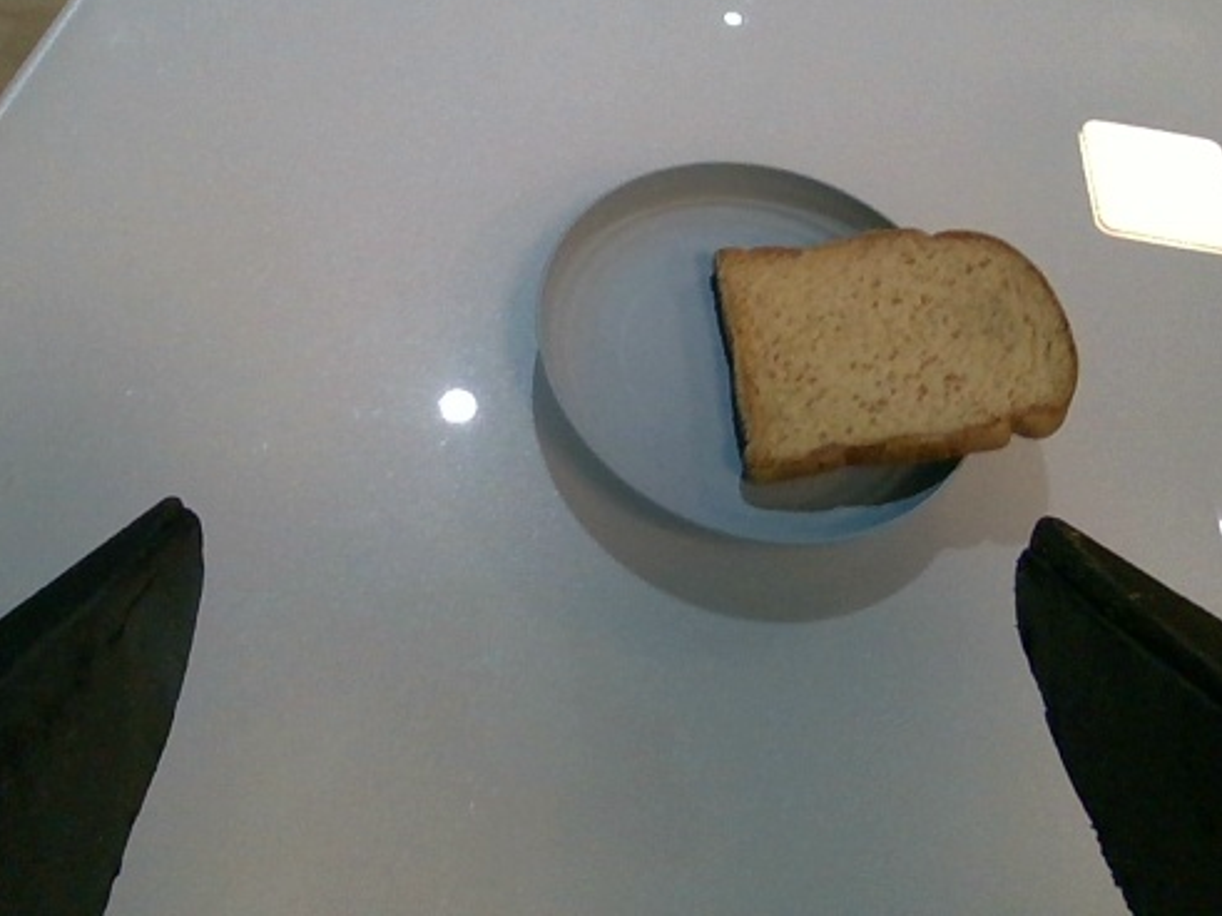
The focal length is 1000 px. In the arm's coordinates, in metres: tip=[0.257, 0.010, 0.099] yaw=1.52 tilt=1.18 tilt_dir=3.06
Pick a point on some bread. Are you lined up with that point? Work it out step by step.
Bread: at (892, 349)
Where the gripper would land, going straight down: below the image
Gap right in the image: about 0.175 m
Gap up in the image: about 0.211 m
Image right, in the arm's axes = (cos(yaw), sin(yaw)) = (cos(1.52), sin(1.52)) = (0.051, 0.999)
Image up, in the arm's axes = (-sin(yaw), cos(yaw)) = (-0.999, 0.051)
Move = gap right * image right + gap up * image up = 0.175 * (0.051, 0.999) + 0.211 * (-0.999, 0.051) = (-0.202, 0.186) m
New position = tip + move = (0.257, 0.010) + (-0.202, 0.186) = (0.055, 0.196) m
Length of the move = sqrt((-0.202)^2 + 0.186^2) = 0.275 m
Lined up (within 0.02 m)? 0.275 >= 0.02, so no
